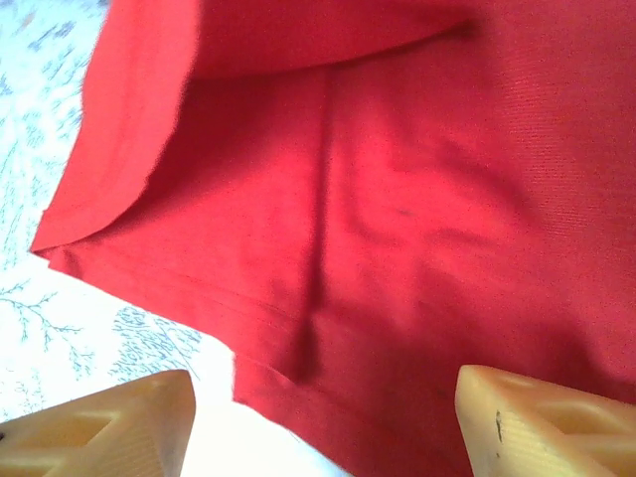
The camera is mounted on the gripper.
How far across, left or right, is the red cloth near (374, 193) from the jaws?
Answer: right 21 mm
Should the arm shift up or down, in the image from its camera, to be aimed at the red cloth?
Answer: up
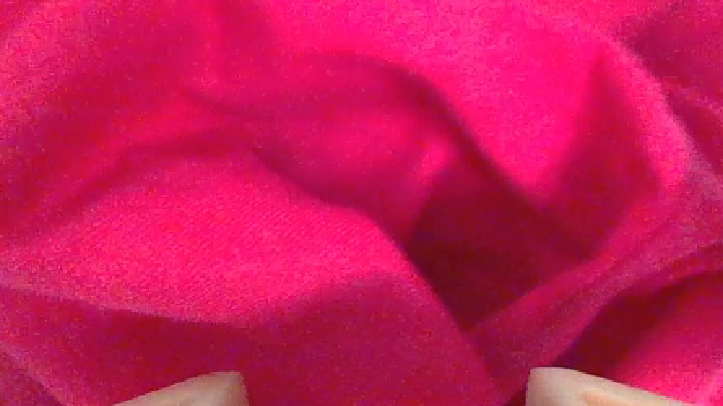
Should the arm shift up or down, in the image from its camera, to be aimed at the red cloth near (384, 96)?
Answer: up
